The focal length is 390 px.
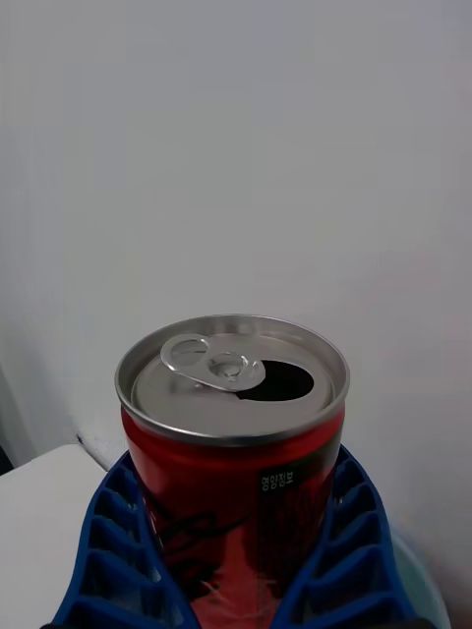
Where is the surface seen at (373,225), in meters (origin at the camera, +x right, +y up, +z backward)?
(0.076, 0.050, -0.208)

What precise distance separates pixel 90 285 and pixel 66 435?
0.509 m

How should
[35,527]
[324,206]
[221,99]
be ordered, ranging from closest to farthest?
[324,206] < [221,99] < [35,527]

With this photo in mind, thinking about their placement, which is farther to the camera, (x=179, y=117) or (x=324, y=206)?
(x=179, y=117)

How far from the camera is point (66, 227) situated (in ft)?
1.709

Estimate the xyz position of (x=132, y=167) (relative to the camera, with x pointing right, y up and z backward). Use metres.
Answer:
(-0.094, 0.142, -0.364)

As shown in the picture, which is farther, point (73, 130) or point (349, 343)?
point (73, 130)

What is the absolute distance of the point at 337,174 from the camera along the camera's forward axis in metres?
0.214

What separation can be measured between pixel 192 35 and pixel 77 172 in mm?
243

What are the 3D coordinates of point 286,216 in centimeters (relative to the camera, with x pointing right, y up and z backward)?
(3.5, 6.5, -24.8)

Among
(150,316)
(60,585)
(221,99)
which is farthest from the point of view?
(60,585)

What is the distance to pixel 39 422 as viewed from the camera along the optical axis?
41.56 inches

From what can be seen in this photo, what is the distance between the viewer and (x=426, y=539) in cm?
23.9

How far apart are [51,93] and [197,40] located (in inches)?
10.72

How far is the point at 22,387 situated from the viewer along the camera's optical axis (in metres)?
1.114

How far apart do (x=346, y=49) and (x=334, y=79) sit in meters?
0.013

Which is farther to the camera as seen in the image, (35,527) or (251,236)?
(35,527)

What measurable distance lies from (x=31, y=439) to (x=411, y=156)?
137.1 centimetres

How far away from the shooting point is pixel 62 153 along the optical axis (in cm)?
46.7

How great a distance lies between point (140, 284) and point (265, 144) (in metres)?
0.221

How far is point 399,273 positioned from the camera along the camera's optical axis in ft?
0.670

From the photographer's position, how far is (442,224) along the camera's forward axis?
0.597ft

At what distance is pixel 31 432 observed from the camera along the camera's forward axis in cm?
120.2
